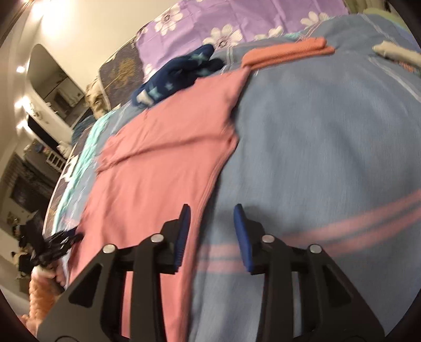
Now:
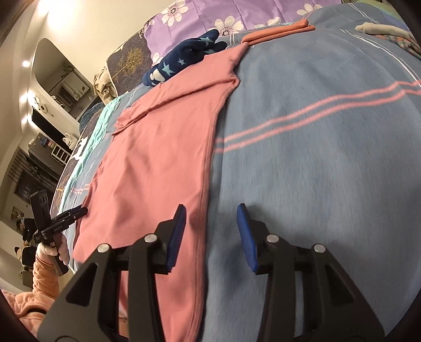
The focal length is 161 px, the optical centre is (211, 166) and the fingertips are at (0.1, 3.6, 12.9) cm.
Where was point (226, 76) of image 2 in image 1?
[219, 130]
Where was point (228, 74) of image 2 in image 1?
[222, 127]
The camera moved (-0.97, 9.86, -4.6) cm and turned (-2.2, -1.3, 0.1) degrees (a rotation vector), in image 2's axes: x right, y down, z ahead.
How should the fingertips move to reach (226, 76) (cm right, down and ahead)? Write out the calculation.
In image 1: (219, 130)
Lens distortion: too large to triangulate
Depth ≈ 24.1 cm
Right of the camera ≈ 2.5 cm
Down from the camera ≈ -15.2 cm
Offset = (right, down, depth) − fingertips = (2.5, -15.2, 24.1) − (0.1, 3.6, 12.9) = (2.4, -18.8, 11.2) cm
Between the fingers? no
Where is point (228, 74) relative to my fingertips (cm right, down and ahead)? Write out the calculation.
In image 1: (222, 127)
Lens distortion: too large to triangulate
Depth ≈ 24.1 cm
Right of the camera ≈ 2.9 cm
Down from the camera ≈ -15.6 cm
Offset = (right, down, depth) − fingertips = (2.9, -15.6, 24.1) − (0.1, 3.6, 12.9) = (2.8, -19.2, 11.2) cm
Between the fingers? no
